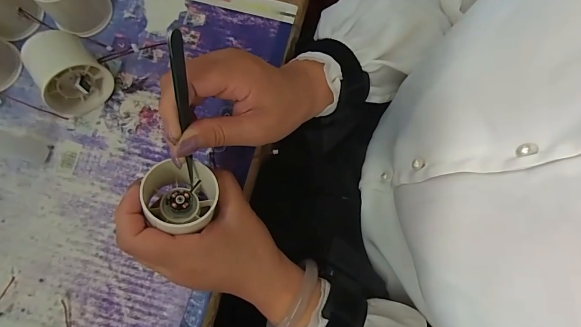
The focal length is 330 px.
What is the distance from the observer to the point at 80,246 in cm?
29.0

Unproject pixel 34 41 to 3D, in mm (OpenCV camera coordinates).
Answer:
(-218, -104, 279)

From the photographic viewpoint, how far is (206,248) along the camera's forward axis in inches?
8.86

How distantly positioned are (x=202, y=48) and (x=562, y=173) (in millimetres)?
301

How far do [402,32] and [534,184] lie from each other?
170mm

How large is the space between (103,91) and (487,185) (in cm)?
32.9

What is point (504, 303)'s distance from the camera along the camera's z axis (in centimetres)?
17.6

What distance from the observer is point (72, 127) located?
0.311 metres

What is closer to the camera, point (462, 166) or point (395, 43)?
point (462, 166)

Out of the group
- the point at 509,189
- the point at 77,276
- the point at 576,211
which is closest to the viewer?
the point at 576,211

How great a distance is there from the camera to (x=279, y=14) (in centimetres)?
33.3

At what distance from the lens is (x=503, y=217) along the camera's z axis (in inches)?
7.32

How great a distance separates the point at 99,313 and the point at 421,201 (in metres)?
0.279

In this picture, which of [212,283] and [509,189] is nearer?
[509,189]

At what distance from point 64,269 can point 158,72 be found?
0.197 metres

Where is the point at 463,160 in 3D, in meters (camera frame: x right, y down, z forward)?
(0.110, -0.002, 0.209)

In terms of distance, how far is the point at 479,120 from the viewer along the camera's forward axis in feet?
0.671

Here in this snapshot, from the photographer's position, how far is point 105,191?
301 millimetres

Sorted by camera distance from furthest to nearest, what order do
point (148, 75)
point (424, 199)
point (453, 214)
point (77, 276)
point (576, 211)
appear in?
point (148, 75), point (77, 276), point (424, 199), point (453, 214), point (576, 211)

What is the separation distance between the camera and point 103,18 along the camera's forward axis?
0.331 metres

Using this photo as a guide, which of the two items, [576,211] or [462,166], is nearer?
[576,211]

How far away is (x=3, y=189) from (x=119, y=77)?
146mm

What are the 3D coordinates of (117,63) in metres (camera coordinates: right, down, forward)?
(-0.170, -0.098, 0.323)
